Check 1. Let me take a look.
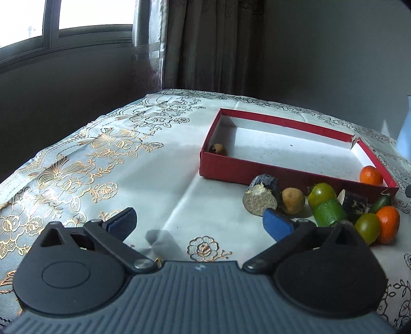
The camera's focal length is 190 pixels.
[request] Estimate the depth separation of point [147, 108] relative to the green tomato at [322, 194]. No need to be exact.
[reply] 0.30 metres.
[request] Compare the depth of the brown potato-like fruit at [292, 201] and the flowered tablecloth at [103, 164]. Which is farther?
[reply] The flowered tablecloth.
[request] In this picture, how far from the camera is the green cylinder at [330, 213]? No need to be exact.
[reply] 0.15 metres.
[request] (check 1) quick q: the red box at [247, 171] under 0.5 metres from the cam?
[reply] Yes.
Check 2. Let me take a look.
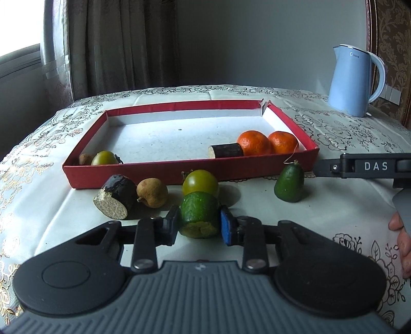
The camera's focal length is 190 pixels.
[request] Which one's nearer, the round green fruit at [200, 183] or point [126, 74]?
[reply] The round green fruit at [200, 183].
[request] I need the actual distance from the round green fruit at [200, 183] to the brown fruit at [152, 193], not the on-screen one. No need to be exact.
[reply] 0.04 metres.
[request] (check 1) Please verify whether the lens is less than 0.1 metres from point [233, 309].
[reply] Yes.
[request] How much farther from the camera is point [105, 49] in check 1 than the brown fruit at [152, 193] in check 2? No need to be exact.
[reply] 0.45 metres.
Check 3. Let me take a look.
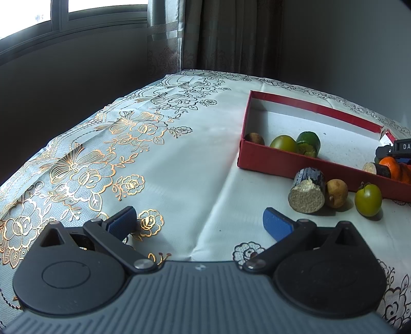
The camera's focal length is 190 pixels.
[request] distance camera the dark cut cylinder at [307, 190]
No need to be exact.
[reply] 0.14 metres.
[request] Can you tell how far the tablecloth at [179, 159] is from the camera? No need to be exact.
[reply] 0.21 metres.
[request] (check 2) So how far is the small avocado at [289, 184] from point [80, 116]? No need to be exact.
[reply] 0.49 metres.
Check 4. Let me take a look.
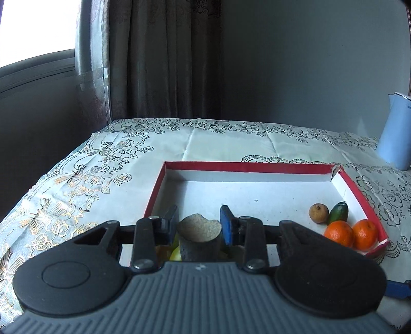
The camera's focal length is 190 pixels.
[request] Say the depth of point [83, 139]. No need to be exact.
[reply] 0.67 metres.
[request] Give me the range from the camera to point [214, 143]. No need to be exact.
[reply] 0.44 metres.
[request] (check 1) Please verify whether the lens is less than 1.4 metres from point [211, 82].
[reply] Yes.
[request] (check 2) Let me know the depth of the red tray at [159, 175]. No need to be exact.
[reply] 0.19 metres.
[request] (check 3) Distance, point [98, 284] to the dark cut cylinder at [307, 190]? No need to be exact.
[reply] 0.16 metres.
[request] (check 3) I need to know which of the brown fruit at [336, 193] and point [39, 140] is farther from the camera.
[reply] Point [39, 140].
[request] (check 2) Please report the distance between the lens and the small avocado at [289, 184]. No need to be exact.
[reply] 0.17 metres.
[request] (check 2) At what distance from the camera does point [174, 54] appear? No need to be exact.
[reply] 1.17 metres.
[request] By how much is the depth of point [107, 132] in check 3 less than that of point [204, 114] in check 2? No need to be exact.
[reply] 0.09 metres.
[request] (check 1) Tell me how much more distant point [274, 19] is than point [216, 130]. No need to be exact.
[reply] 0.65 metres.
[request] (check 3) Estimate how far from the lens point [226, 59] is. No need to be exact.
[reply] 0.77 metres.
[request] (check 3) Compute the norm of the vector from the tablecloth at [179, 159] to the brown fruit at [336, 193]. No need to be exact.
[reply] 0.17 metres.
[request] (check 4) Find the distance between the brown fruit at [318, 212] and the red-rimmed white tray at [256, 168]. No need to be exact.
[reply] 0.12 metres.
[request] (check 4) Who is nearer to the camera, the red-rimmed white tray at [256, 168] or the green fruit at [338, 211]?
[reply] The green fruit.
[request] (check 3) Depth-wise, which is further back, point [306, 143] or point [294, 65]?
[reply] Point [294, 65].
